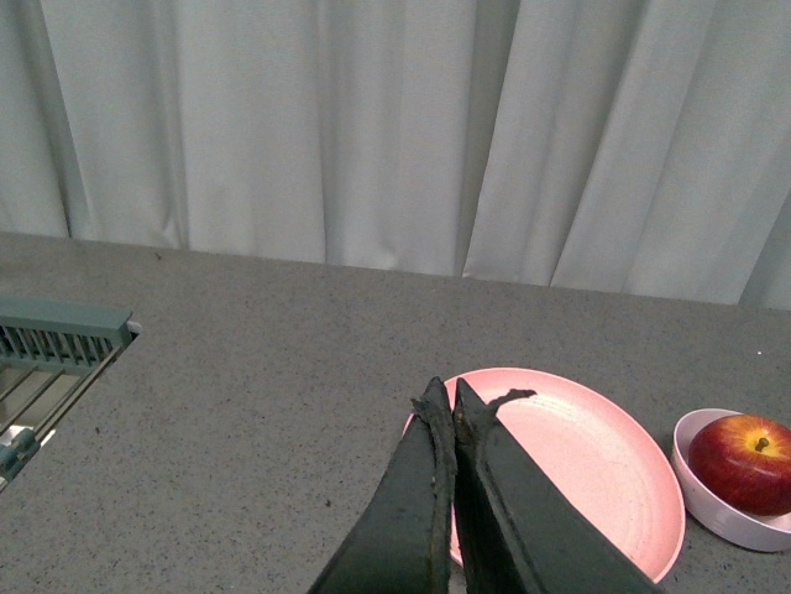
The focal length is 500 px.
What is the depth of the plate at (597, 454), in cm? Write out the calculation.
True span: about 20.5 cm
Edge pixels: (493, 369), (682, 534)
Span in the image = sqrt((682 - 493)^2 + (534 - 369)^2) = 251 px
Distance = focal length * true span / span in the image = 500 * 20.5 / 251 = 40.8 cm
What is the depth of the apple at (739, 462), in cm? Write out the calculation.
True span: about 7.5 cm
Edge pixels: (739, 415), (739, 510)
Span in the image = 510 - 415 = 95 px
Distance = focal length * true span / span in the image = 500 * 7.5 / 95 = 39.5 cm
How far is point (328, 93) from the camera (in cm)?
61.0
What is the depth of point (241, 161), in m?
0.66
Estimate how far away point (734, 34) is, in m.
0.52
